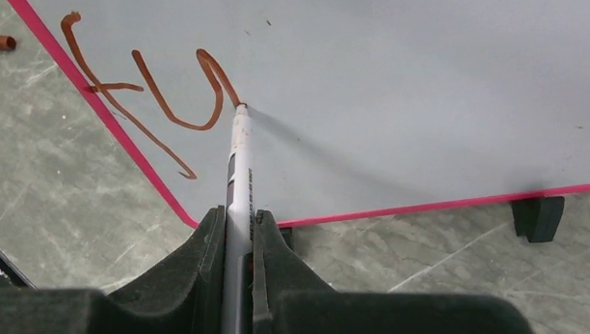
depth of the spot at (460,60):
16.8 cm.
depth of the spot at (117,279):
30.1 cm.
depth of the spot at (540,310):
26.7 cm.
